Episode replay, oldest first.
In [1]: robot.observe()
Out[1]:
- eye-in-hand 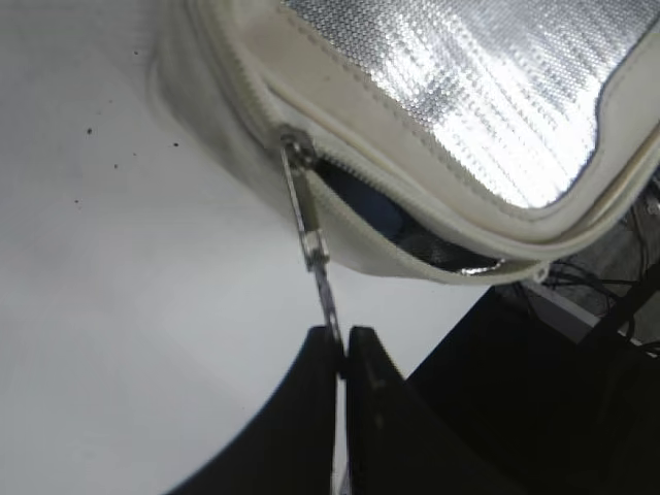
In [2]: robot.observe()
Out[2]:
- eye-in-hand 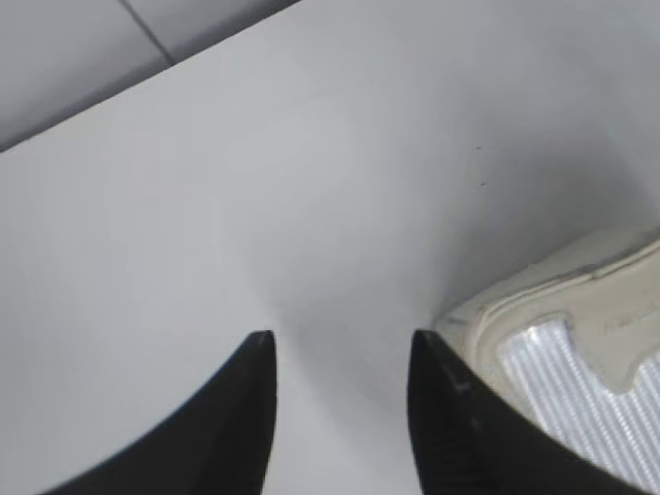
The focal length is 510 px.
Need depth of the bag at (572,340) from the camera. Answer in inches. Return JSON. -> {"result_in": 10.2}
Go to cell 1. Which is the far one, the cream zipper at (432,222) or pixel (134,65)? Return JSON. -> {"result": "pixel (134,65)"}
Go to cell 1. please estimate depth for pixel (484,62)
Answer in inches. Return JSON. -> {"result_in": 5.3}
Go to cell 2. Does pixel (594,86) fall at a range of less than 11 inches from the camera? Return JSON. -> {"result": false}
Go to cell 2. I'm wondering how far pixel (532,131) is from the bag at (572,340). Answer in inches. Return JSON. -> {"result_in": 8.8}
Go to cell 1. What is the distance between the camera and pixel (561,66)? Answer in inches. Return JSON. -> {"result_in": 5.6}
